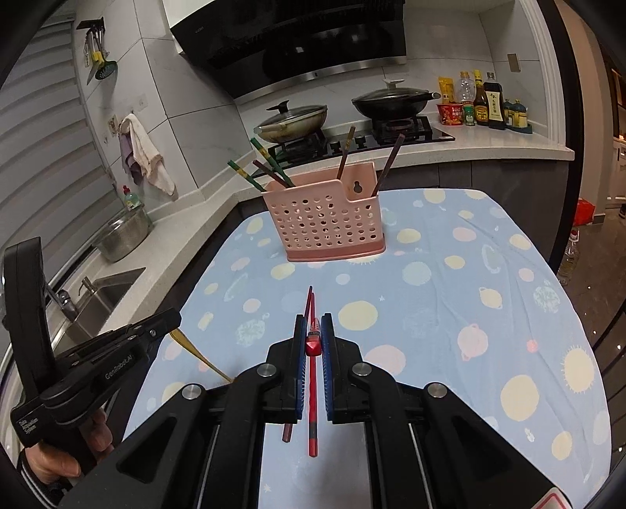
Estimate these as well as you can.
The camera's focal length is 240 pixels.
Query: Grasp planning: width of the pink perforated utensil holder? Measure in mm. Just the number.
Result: 178
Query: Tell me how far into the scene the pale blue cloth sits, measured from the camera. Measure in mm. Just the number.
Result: 268
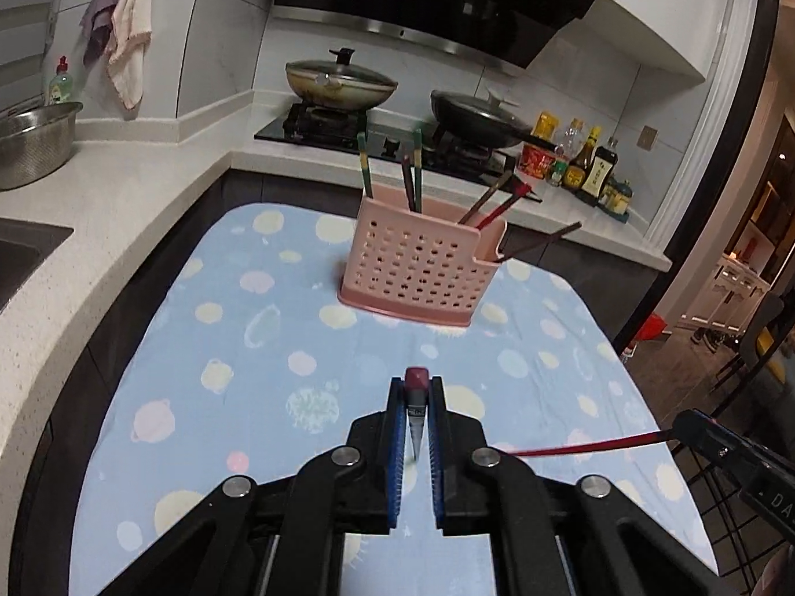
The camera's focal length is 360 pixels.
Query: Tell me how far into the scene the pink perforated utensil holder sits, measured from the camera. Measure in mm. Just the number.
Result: 419
